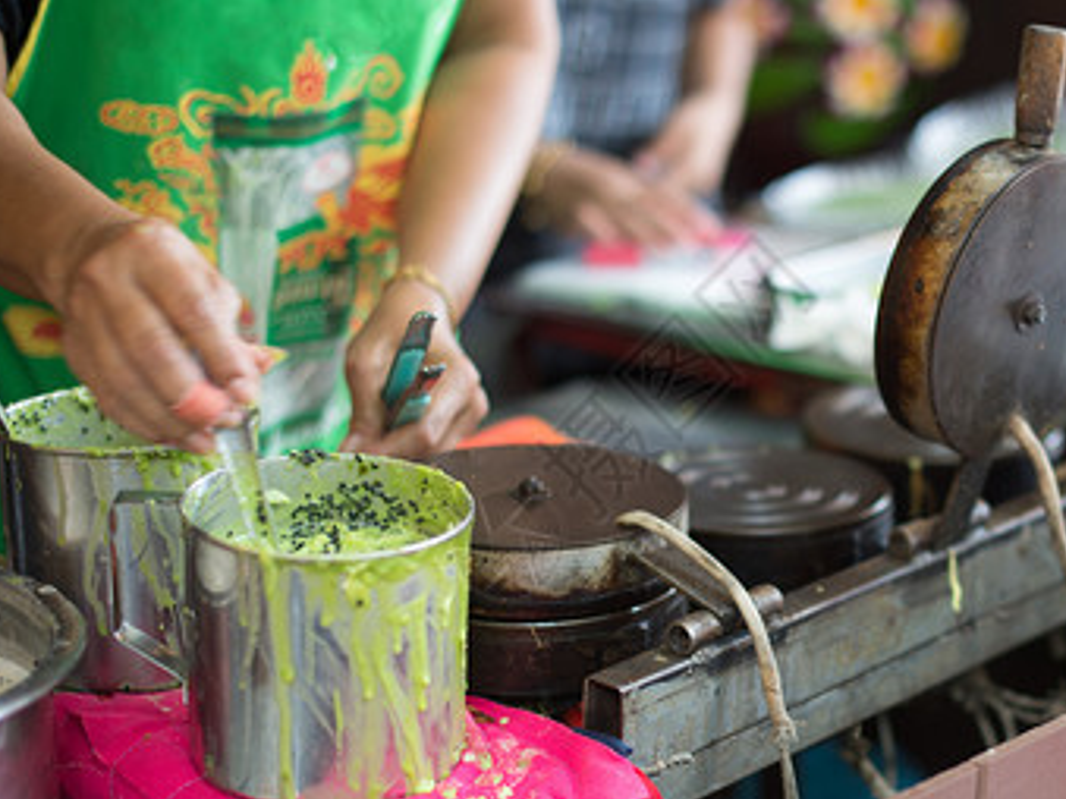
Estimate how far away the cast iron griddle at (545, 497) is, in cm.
121.3
